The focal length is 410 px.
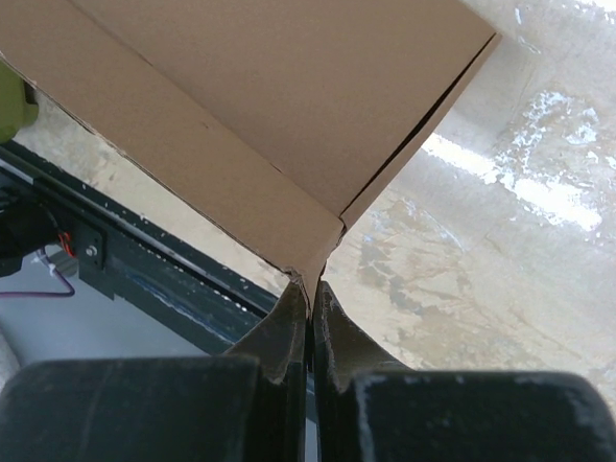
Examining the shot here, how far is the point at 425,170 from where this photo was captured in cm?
32.3

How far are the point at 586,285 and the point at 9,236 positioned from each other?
600 mm

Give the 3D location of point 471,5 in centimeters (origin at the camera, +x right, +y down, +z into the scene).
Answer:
(10.5, -14.5, 26.0)

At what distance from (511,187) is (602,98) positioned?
7.8 cm

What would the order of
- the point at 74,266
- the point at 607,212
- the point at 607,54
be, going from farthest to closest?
the point at 74,266 > the point at 607,212 > the point at 607,54

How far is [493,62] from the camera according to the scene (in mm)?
269

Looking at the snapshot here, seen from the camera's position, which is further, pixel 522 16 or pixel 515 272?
pixel 515 272

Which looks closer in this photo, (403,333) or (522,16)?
(522,16)

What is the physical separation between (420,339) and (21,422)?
403 mm

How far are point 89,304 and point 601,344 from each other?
0.65 m

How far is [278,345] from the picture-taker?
8.1 centimetres

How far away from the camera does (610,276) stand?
11.72 inches

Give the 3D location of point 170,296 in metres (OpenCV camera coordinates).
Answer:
(-0.176, 0.084, 0.529)

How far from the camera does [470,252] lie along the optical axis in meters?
0.34

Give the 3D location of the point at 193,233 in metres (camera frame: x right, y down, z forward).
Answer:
(-0.130, 0.003, 0.468)

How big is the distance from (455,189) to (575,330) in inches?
6.06

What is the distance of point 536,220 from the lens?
0.30 metres

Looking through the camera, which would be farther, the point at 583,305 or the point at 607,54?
the point at 583,305

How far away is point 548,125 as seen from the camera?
0.27 meters

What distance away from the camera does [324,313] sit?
4.02 inches

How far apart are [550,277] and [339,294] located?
189 millimetres

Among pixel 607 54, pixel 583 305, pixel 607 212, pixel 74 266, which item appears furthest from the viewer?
pixel 74 266

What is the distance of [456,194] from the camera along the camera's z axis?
0.32 m
